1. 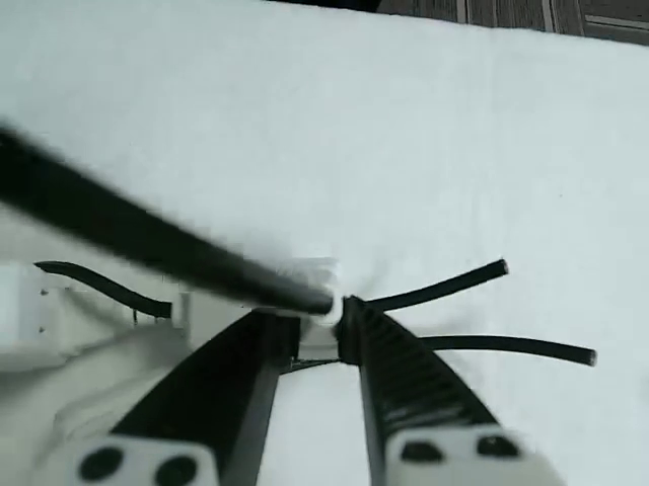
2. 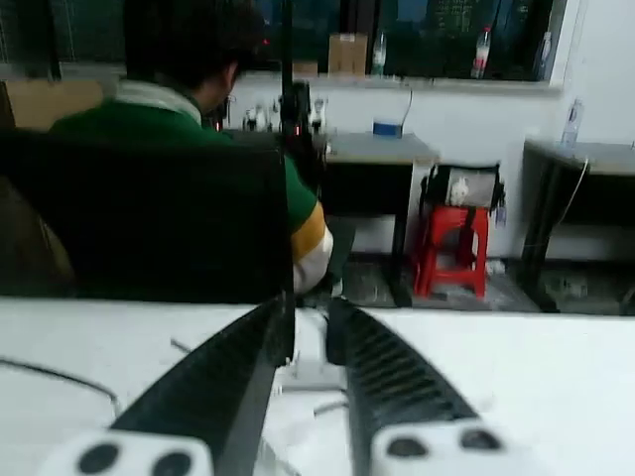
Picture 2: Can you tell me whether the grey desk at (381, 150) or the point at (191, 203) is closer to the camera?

The point at (191, 203).

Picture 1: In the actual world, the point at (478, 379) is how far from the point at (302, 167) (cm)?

Looks like 11.6 centimetres.

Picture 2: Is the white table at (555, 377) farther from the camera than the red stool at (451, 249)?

No.

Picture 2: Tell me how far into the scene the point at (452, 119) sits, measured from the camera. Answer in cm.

That's 196.6 centimetres.

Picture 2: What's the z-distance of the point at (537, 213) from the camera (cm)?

Depth: 202.3 centimetres.

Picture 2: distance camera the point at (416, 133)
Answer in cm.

About 199.6 centimetres.

